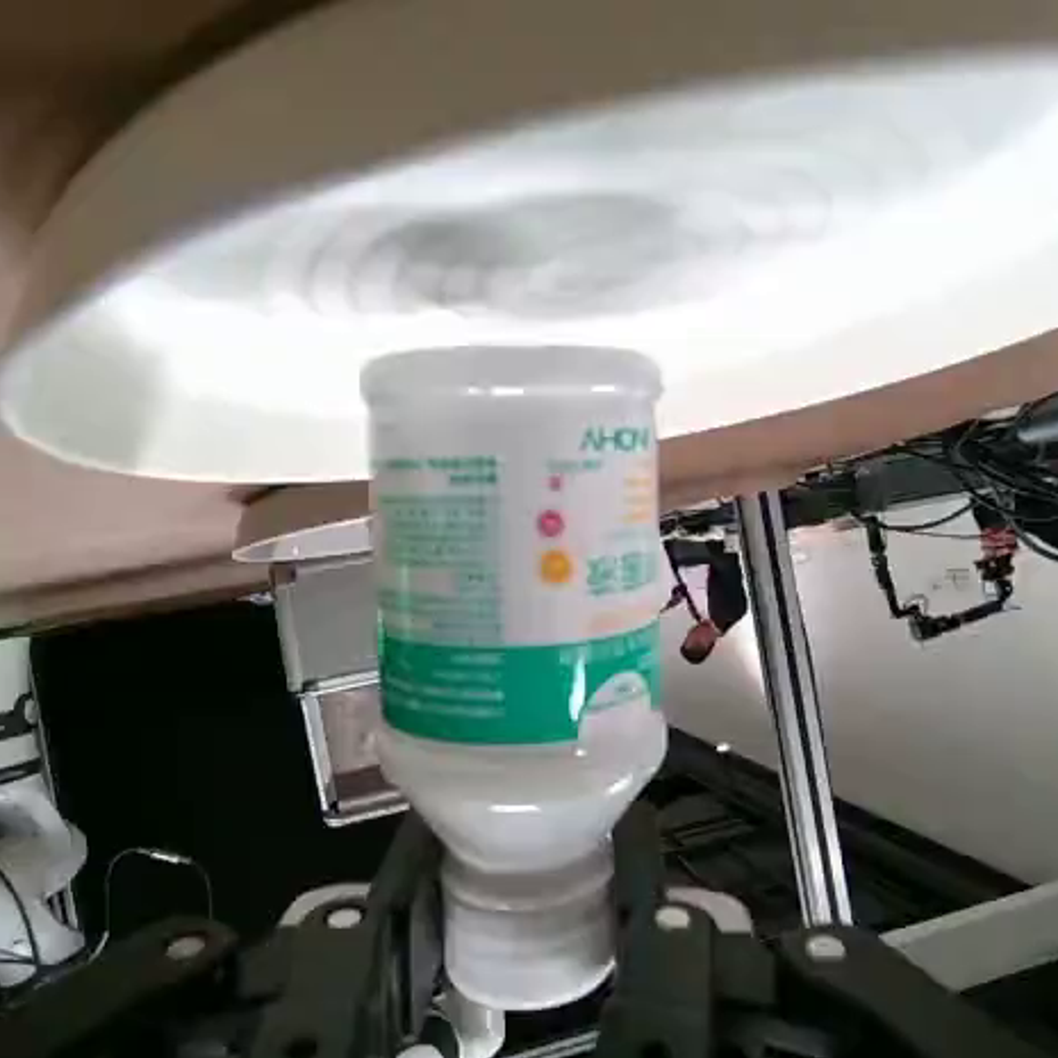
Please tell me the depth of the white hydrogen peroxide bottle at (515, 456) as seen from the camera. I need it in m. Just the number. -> 0.118
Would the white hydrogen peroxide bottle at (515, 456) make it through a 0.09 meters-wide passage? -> Yes
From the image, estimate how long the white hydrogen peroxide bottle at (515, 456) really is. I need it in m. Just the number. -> 0.099
